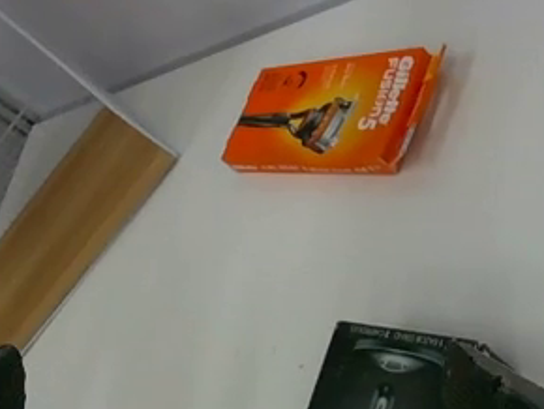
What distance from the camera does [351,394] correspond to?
1.353ft

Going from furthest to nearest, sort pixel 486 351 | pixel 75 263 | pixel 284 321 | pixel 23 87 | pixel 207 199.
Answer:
pixel 23 87 → pixel 75 263 → pixel 207 199 → pixel 284 321 → pixel 486 351

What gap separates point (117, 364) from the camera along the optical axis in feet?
2.093

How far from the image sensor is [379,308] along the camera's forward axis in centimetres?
49.9

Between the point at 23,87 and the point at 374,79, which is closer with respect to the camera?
the point at 374,79

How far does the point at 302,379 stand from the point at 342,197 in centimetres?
14.7

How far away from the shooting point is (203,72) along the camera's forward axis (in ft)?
2.604

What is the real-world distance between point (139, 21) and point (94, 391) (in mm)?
419

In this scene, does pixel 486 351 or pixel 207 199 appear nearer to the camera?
pixel 486 351

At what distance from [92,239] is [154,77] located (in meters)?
0.232

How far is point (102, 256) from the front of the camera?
740 millimetres

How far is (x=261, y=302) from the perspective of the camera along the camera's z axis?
0.569 metres

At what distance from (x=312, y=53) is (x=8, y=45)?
416mm

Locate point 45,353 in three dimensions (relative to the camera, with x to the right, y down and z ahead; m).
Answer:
(-0.226, 0.149, 0.714)

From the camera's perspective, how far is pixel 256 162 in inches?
24.75

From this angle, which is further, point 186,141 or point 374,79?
point 186,141

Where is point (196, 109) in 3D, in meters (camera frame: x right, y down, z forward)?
(-0.079, -0.097, 0.766)

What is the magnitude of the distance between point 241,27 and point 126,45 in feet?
0.508

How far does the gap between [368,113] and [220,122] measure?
0.662 feet

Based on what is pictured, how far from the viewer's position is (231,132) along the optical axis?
709 mm

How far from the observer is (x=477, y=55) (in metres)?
0.562

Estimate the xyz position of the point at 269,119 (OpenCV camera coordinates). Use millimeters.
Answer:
(-3, -73, 644)

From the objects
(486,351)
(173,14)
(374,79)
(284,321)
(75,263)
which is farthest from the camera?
(173,14)
